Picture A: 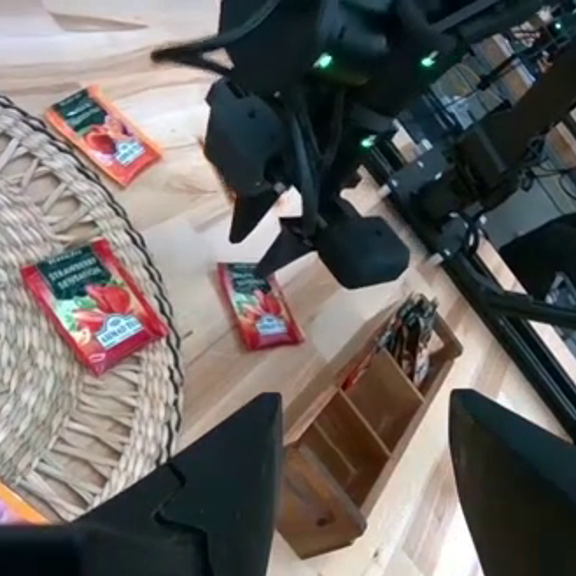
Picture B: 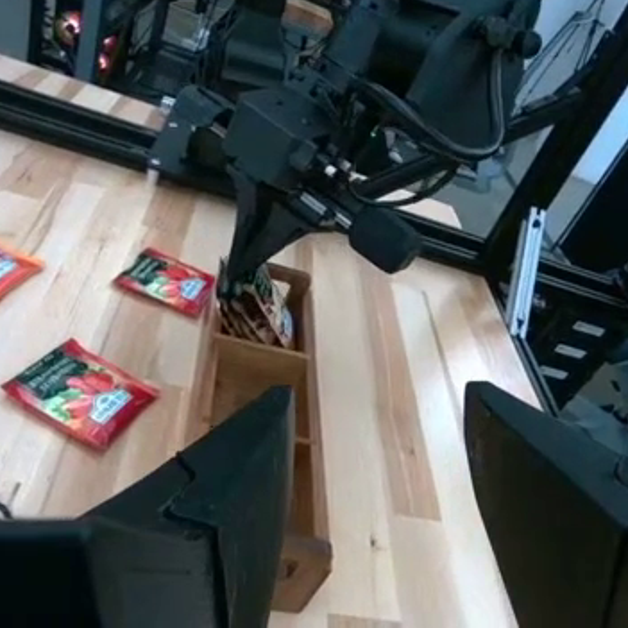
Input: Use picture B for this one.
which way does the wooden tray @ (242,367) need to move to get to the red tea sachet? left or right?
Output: left
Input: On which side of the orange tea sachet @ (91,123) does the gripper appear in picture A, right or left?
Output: right
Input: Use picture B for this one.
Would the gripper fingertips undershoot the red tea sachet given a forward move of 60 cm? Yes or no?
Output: No
